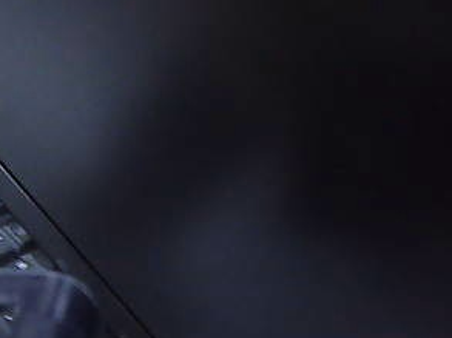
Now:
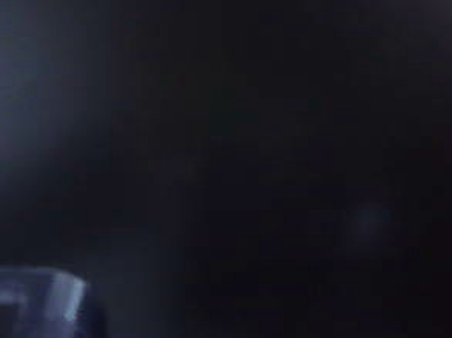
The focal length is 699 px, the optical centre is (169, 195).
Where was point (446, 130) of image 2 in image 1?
out of view
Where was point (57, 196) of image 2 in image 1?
[125, 116]
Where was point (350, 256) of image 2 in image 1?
[446, 59]
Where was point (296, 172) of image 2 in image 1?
out of view
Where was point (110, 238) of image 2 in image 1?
[188, 139]
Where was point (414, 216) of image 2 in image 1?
out of view
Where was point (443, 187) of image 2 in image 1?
out of view
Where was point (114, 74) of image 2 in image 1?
out of view
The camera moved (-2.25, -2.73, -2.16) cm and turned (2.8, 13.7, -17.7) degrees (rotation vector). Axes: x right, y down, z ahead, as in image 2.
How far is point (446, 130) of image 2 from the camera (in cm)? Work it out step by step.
In image 1: out of view, so can't triangulate
Depth by eye: about 19.6 cm
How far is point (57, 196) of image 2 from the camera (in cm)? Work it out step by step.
In image 1: (125, 116)
Lens distortion: small
Without the rotation = (125, 116) rotated by (-2.8, -13.7, 17.7) degrees = (-23, 111)
Parallax in y = 111 - 196 = -85 px
Pixels from centre = 111 - 195 = -84 px
Depth = (focal length * move down - pixels from centre * move ahead) / parallax = (699 * (-2.73) - (-84) * (-2.16)) / (-85) = (-1908.27 - 181.44) / (-85) = -2089.71 / (-85) = 24.6 cm
